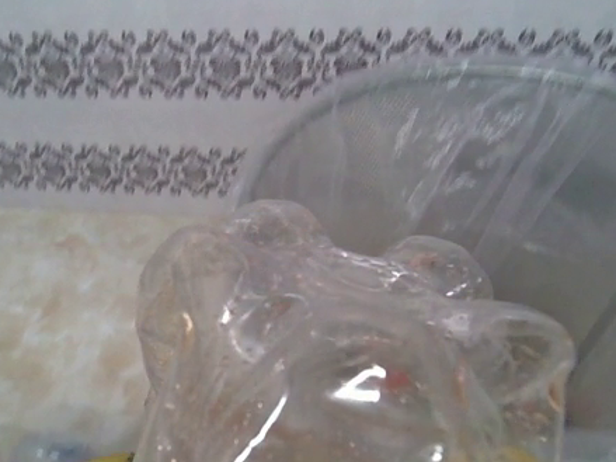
### Now determine: the bin at (571, 223) or the spot at pixel (24, 386), which is farther from the camera? Answer in a sentence.
It would be the spot at pixel (24, 386).

### Give me the depth of the spot at pixel (344, 128). Tell me briefly.
Close to 357 mm.

### Going by depth from the camera, is the spot at pixel (170, 138) the nearer one relative to the spot at pixel (180, 10)?
nope

